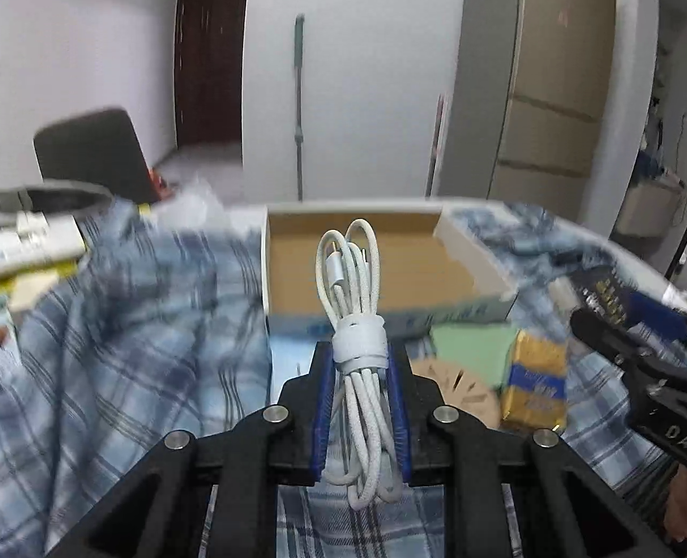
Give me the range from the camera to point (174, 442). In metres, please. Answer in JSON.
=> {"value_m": 0.068}
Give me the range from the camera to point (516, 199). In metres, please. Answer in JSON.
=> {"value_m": 1.117}
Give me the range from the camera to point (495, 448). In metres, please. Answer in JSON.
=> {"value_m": 0.064}
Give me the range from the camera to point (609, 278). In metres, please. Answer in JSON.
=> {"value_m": 0.152}
